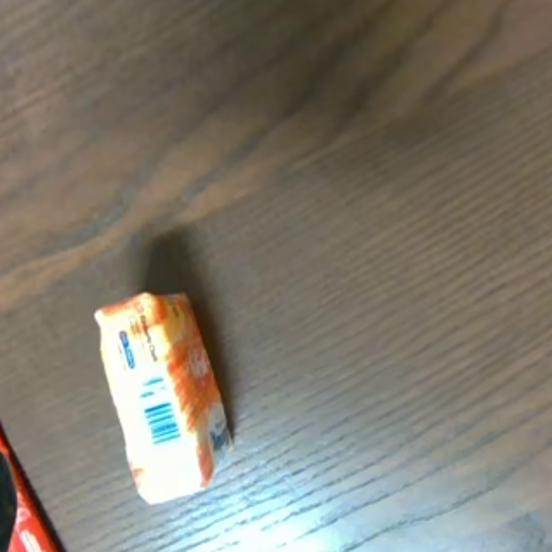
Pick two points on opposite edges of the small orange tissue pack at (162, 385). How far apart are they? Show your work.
True size ≈ 7.4 cm
Edge pixels: (139, 295), (191, 491)
Apparent size = sqrt((191 - 139)^2 + (491 - 295)^2) = 203 px
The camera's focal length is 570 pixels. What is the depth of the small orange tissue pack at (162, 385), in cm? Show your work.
Distance from the camera = focal length * true size / apparent size = 570 * 7.4 / 203 = 20.8 cm
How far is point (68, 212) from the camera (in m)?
0.263
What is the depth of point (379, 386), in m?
0.249
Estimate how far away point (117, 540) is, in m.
0.258
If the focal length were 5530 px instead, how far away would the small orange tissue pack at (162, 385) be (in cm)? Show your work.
Distance from the camera = focal length * true size / apparent size = 5530 * 7.4 / 203 = 201.6 cm
